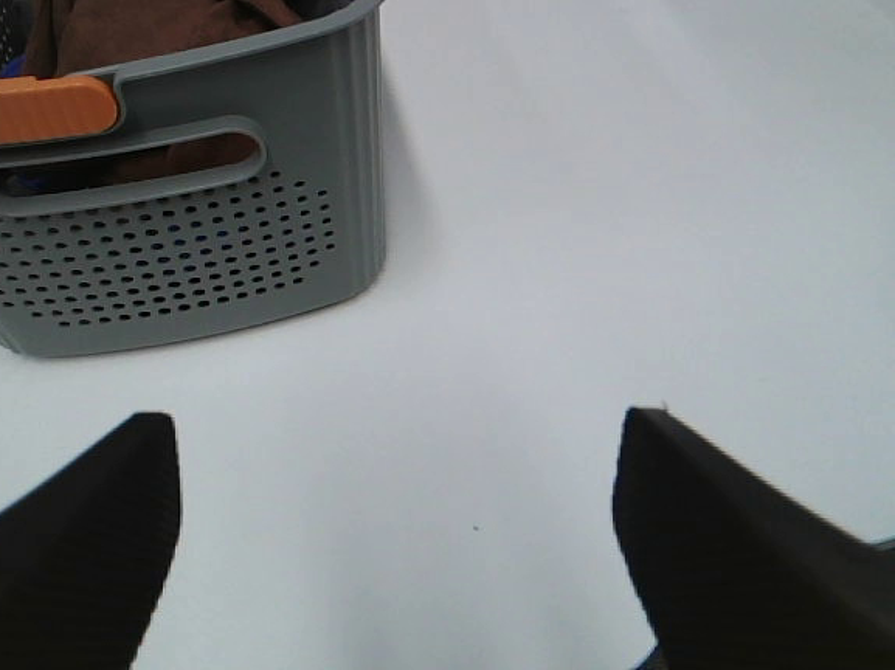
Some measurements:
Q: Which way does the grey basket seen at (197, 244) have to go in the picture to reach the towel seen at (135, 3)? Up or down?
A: Up.
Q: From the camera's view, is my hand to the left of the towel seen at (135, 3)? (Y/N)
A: N.
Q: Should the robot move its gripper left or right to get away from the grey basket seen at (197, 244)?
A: Right.
